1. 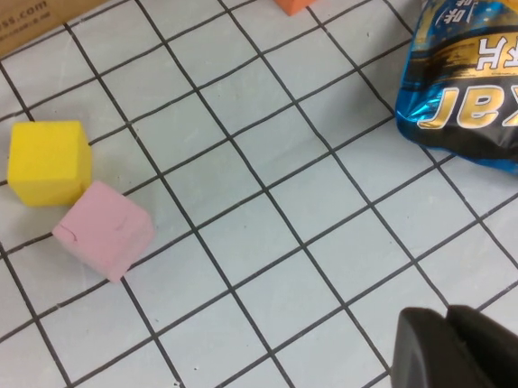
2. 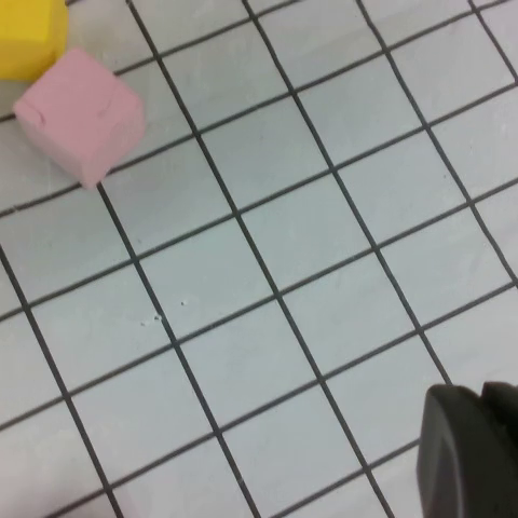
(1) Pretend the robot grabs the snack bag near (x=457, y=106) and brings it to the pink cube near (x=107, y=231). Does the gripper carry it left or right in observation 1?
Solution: left
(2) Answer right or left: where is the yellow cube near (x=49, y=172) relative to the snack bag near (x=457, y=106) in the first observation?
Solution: left
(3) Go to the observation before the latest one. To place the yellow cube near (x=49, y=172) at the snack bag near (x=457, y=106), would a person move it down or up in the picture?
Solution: up
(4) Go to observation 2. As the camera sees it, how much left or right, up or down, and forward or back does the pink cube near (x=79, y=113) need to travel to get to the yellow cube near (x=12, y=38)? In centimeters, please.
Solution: 2.6 cm left; 3.0 cm up; 0.4 cm forward
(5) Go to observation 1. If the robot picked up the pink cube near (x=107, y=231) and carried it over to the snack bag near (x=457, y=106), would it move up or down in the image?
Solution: up
